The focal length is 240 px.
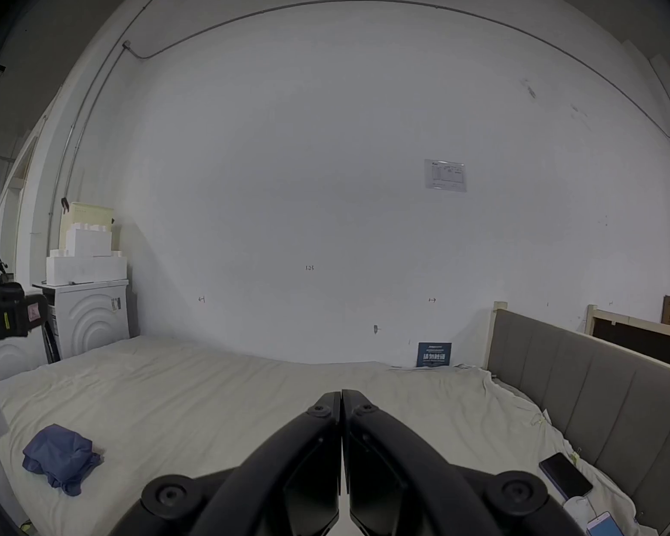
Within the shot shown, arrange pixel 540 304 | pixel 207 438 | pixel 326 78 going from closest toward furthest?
pixel 207 438, pixel 540 304, pixel 326 78

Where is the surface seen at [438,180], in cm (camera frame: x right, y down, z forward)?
(52.2, -45.9, 113.3)

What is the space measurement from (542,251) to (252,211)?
5.302 ft

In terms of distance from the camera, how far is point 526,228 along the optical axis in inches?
41.73

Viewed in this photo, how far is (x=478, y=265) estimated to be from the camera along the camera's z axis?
1.099 meters

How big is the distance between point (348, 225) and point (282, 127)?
699 millimetres

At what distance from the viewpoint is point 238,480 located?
43mm

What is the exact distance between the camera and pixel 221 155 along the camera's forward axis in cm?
128.0

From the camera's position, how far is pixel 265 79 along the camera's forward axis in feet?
4.116

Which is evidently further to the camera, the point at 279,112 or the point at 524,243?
the point at 279,112

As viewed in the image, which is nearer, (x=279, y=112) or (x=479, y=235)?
(x=479, y=235)

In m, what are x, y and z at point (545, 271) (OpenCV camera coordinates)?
(1.175, -0.005, 1.038)

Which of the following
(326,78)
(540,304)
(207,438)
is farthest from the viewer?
(326,78)

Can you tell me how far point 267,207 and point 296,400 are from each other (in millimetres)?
936

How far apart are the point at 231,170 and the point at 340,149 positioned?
625 millimetres

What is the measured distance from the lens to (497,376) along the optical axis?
0.837 m

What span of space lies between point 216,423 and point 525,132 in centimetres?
204.5

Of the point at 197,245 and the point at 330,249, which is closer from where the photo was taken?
the point at 330,249

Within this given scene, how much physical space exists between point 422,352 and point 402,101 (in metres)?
1.375

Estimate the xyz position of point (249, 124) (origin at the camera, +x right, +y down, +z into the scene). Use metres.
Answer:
(-0.514, -0.867, 1.260)

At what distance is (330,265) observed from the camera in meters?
1.193

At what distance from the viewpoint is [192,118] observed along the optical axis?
132.0cm

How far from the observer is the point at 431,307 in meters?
1.129
